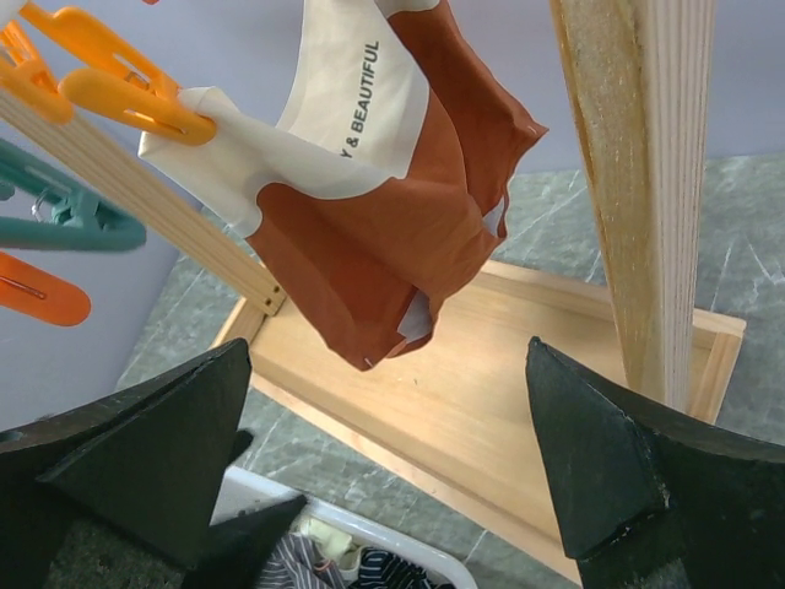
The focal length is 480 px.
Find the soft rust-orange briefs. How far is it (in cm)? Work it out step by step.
Pixel: (405, 233)
Edges: (261, 258), (472, 50)
Span in pixels = √((472 - 261)² + (258 - 50)²) = 296 px
True span ≈ 16.2 cm
Distance = focal length × true span / span in pixels = 480 × 16.2 / 296 = 26.3 cm
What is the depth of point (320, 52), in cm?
25.0
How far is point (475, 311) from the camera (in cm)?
54.7
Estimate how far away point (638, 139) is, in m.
0.100
